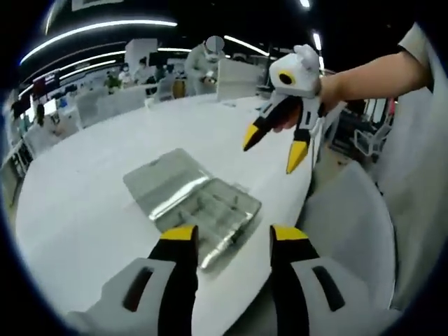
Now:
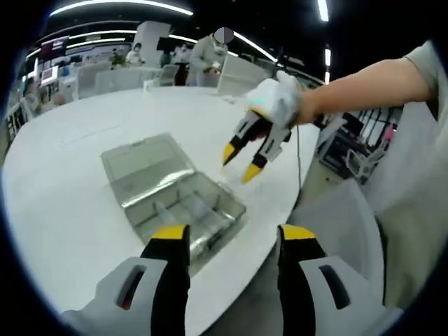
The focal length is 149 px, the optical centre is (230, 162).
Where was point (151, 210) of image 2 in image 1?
[178, 218]
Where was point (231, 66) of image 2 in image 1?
[225, 70]
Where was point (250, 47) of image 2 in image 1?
[241, 46]
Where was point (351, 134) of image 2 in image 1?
[355, 113]
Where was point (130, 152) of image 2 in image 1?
[150, 171]
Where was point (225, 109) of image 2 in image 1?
[228, 114]
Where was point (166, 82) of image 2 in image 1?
[165, 96]
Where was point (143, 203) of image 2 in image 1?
[170, 213]
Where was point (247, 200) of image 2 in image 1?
[261, 196]
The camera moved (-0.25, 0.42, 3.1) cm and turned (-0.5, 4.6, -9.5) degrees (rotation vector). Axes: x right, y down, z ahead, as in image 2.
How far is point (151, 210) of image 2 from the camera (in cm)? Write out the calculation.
In image 1: (178, 218)
Lens distortion: too large to triangulate
Estimated depth ≈ 21.4 cm
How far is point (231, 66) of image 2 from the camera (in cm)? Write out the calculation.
In image 1: (225, 70)
Lens distortion: too large to triangulate
Estimated depth ≈ 102.5 cm
